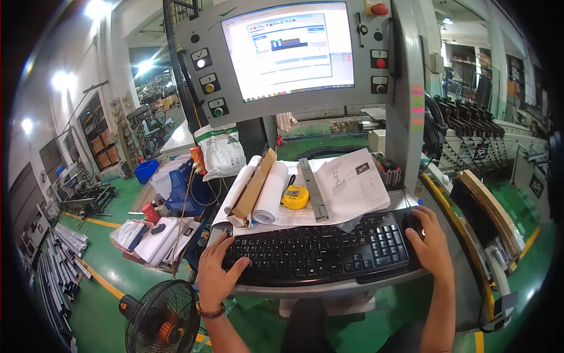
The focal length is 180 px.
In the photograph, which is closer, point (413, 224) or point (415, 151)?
point (413, 224)

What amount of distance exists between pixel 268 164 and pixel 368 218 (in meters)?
0.339

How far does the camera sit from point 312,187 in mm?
503

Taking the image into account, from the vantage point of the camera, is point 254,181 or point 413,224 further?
point 254,181

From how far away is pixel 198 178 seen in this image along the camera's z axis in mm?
1113

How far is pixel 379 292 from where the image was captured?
1056 millimetres

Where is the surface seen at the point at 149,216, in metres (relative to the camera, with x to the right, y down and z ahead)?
(-0.898, 0.249, 0.915)

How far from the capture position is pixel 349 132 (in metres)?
4.041

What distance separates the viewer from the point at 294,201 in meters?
0.456

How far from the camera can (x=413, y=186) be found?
20.16 inches

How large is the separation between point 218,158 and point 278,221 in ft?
1.601

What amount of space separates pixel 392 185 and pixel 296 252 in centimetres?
36.4

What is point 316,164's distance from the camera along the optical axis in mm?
631

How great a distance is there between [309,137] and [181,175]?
3.390m

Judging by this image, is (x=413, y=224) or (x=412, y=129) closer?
(x=413, y=224)

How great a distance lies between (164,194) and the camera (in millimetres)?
981

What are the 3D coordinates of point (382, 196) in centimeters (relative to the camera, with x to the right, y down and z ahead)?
(20.3, 3.9, 34.6)

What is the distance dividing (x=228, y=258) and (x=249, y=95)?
455mm

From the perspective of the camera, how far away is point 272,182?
49.3 centimetres

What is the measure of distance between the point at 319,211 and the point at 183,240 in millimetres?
789

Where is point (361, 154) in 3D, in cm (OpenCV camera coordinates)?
(20.3, -6.5, 45.8)
